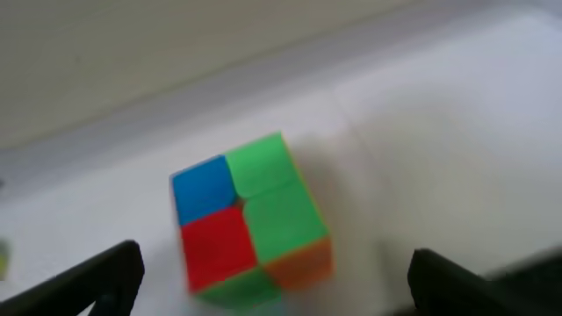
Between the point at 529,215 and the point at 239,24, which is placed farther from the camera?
the point at 239,24

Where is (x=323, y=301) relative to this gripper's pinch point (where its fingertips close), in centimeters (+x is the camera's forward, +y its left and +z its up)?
(4.8, -2.2, -4.2)

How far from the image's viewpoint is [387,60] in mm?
241

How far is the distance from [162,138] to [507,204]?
0.766ft

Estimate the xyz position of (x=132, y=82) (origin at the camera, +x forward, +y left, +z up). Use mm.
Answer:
(241, 124, 66)

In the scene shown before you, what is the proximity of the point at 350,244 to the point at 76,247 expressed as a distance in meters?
0.168

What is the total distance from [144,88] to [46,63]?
0.219 ft

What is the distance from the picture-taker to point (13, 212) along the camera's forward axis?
207 mm

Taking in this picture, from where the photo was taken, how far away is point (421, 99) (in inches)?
8.30

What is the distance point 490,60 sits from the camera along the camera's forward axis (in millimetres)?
219

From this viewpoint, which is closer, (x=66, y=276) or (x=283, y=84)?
(x=66, y=276)

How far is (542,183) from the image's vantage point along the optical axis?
16.0cm

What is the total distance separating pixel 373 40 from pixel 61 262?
0.291m

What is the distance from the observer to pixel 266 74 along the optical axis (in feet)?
0.839

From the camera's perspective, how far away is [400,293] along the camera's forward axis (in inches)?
5.69

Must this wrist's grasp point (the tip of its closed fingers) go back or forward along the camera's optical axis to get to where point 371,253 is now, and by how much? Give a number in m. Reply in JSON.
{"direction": "forward", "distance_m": 0.058}

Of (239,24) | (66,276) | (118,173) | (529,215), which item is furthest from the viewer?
(239,24)

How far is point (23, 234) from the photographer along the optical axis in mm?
193

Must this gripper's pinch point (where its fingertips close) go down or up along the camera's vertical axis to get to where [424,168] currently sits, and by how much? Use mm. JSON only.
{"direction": "up", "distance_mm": 25}

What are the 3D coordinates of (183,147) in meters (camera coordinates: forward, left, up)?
(0.216, 0.072, 0.010)

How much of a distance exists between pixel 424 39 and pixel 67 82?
11.65 inches

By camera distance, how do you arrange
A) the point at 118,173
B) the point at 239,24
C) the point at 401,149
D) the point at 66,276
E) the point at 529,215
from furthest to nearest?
the point at 239,24, the point at 118,173, the point at 401,149, the point at 529,215, the point at 66,276

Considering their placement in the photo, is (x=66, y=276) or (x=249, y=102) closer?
(x=66, y=276)

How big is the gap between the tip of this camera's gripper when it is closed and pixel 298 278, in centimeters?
5.1

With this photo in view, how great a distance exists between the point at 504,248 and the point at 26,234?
0.290 m

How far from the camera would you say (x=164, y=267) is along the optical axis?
0.159 meters

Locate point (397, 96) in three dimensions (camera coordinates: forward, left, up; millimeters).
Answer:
(218, -89, 49)
